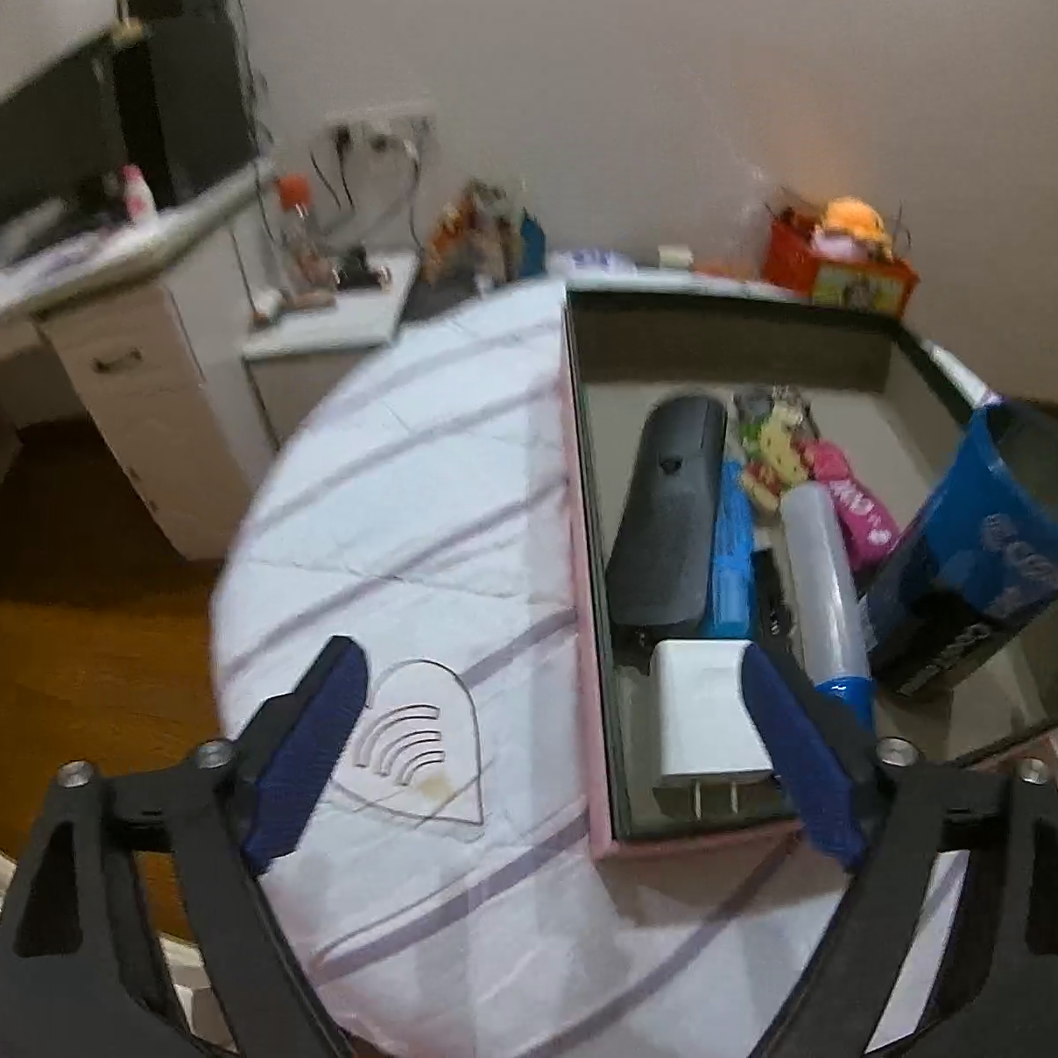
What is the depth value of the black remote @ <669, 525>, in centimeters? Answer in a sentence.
The distance between the lens and the black remote @ <669, 525> is 23 centimeters.
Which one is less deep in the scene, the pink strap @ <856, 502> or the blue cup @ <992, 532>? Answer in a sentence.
Between the pink strap @ <856, 502> and the blue cup @ <992, 532>, the one closer to the camera is the blue cup.
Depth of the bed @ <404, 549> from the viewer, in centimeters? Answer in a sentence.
From where the picture was taken, the bed @ <404, 549> is about 24 centimeters away.
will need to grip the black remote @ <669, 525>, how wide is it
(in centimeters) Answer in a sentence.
The black remote @ <669, 525> is approximately 4 centimeters in width.
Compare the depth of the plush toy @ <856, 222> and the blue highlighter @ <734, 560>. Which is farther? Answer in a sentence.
Checking the plush toy @ <856, 222> against the blue highlighter @ <734, 560>, the farther from the camera turns out to be the plush toy.
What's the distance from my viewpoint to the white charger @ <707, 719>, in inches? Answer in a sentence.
In camera coordinates, the white charger @ <707, 719> has a depth of 6 inches.
